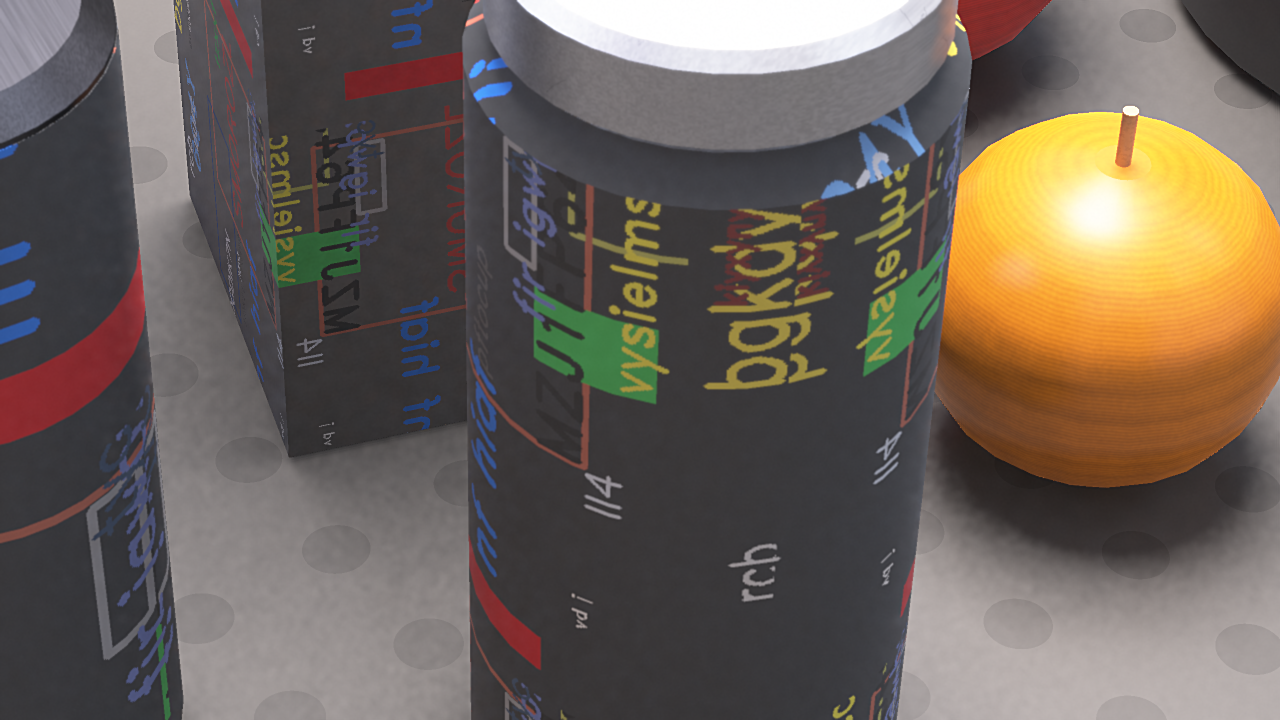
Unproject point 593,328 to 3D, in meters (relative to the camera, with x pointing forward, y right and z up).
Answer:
(0.407, -0.006, 0.004)

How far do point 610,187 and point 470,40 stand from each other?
33mm

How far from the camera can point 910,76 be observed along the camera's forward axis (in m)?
0.393

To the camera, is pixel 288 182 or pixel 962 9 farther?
pixel 962 9

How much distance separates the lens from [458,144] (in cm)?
51.4

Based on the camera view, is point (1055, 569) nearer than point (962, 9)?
Yes

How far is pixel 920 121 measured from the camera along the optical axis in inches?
15.75

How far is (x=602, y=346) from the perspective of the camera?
40.9cm

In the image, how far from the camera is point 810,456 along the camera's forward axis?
421mm

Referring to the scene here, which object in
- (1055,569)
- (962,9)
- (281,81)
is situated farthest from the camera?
(962,9)

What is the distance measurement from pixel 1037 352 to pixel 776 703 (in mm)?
88

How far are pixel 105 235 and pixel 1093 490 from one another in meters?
0.192

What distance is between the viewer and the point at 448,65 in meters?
0.503

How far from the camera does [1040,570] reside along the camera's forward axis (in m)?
0.532

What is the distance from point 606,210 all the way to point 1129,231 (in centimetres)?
14.0

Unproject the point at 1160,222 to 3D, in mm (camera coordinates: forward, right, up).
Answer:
(511, 80, 21)

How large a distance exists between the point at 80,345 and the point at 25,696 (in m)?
0.059

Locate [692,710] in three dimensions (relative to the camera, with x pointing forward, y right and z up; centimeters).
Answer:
(44.8, 0.7, -4.7)

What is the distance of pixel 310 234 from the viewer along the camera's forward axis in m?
0.516

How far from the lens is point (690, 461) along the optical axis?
0.417 meters

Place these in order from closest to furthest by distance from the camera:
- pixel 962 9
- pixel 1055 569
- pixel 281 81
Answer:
pixel 281 81, pixel 1055 569, pixel 962 9

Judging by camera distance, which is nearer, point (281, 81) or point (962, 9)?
point (281, 81)

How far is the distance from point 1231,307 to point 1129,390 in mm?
20
